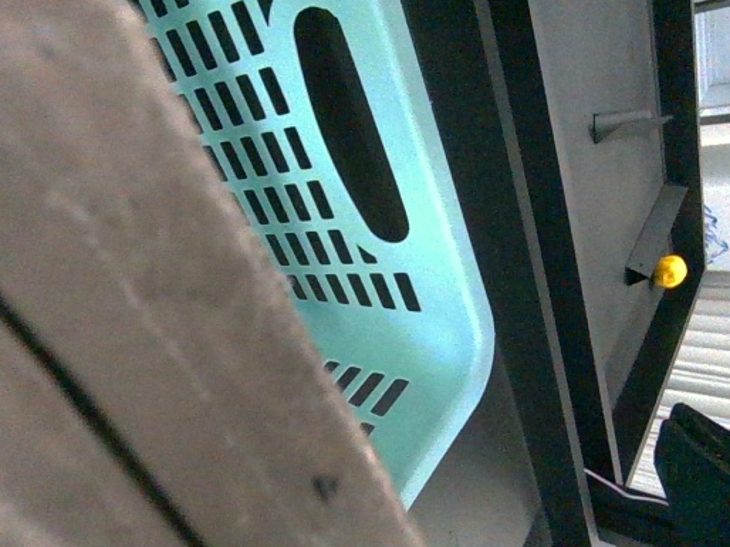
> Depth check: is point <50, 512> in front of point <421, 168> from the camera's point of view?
Yes.
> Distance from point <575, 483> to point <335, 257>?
25.8 inches.
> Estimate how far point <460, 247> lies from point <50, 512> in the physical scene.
8.9 inches.
